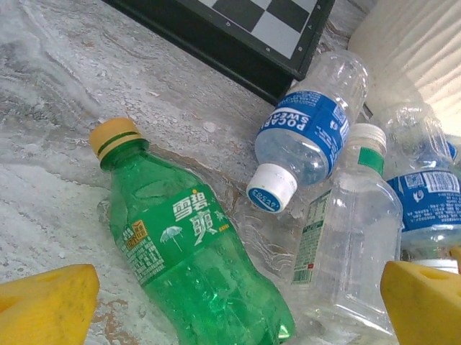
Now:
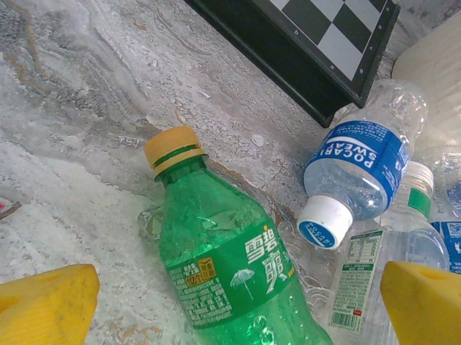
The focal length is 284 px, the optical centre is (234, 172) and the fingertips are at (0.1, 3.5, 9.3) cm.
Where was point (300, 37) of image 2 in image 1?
[233, 28]
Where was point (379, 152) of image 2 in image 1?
[311, 115]
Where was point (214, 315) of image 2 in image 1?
[151, 270]
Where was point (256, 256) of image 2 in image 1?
[184, 214]
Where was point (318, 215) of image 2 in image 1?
[259, 181]
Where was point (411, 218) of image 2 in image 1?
[362, 175]
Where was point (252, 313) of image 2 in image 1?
[182, 263]
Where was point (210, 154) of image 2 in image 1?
[162, 144]
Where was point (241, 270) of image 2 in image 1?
[169, 228]
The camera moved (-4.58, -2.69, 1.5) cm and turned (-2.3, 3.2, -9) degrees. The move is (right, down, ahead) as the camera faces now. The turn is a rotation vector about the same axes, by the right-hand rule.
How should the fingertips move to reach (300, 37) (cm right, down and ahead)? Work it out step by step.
In image 1: (233, 28)
Lens distortion: small
Corrected for the turn = (233, 28) rotated by (2.3, -3.2, 9) degrees = (241, 14)
Disparity in x = 241 - 300 = -59 px
Pixels from centre = 241 - 234 = 7 px
Depth = (focal length · move right - pixels from centre · move ahead) / disparity = (284 · (-4.58) - 7 · 1.5) / (-59) = (-1300.72 - 10.5) / (-59) = -1311.22 / (-59) = 22.2 cm
Right of the camera ≈ 5.3 cm
Down from the camera ≈ -10.7 cm
From the fingertips = (right, down, depth) - fingertips = (5.3, -10.7, 22.2) - (0.1, 3.5, 9.3) = (5.2, -14.2, 12.9) cm
Between the fingers? no
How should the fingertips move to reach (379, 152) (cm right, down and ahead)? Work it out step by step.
In image 1: (311, 115)
Lens distortion: small
Corrected for the turn = (311, 115) rotated by (2.3, -3.2, 9) degrees = (304, 115)
Disparity in x = 304 - 379 = -75 px
Pixels from centre = 304 - 234 = 70 px
Depth = (focal length · move right - pixels from centre · move ahead) / disparity = (284 · (-4.58) - 70 · 1.5) / (-75) = (-1300.72 - 105) / (-75) = -1405.72 / (-75) = 18.7 cm
Right of the camera ≈ 9.7 cm
Down from the camera ≈ -1.4 cm
From the fingertips = (right, down, depth) - fingertips = (9.7, -1.4, 18.7) - (0.1, 3.5, 9.3) = (9.6, -4.9, 9.4) cm
Between the fingers? no
